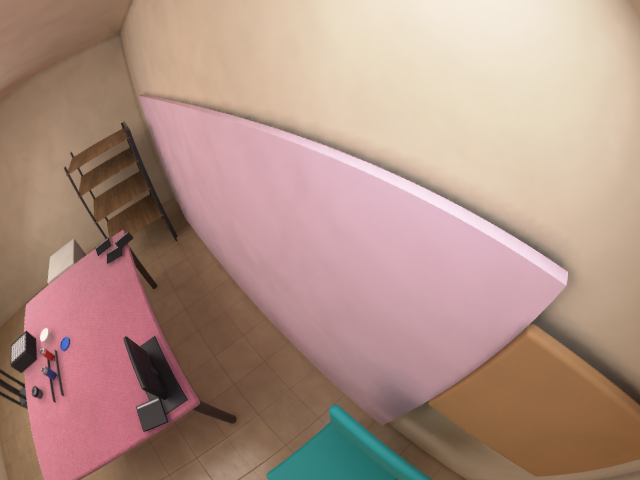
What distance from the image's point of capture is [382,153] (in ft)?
1.442

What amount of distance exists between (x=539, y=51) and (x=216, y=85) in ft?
2.953

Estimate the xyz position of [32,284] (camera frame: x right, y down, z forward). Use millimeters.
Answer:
(-4266, 660, 2138)

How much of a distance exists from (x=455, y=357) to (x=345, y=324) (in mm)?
425

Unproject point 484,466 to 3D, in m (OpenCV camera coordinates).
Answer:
(0.811, 1.116, 0.757)

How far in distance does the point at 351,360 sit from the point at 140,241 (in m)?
3.134

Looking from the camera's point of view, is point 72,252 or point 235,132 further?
point 72,252

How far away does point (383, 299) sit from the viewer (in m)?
0.597

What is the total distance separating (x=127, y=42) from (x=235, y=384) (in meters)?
3.388

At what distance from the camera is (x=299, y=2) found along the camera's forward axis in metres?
0.348

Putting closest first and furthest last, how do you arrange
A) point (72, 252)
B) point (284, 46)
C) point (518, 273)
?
point (518, 273) → point (284, 46) → point (72, 252)

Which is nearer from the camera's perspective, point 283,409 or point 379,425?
point 379,425

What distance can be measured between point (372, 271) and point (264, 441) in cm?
160.9

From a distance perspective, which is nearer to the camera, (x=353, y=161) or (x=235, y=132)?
(x=353, y=161)

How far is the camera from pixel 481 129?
0.927 ft

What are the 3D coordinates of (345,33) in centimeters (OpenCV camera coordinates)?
(4.2, -34.2, 33.8)

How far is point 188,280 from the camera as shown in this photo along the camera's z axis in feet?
7.911

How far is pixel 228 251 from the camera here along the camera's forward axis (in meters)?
1.766

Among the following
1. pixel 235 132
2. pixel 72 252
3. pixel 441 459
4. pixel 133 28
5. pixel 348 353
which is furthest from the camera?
pixel 72 252

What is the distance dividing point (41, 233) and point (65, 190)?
737 mm

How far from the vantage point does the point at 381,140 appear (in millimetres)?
425

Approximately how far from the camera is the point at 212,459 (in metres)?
1.255

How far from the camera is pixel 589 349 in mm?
255
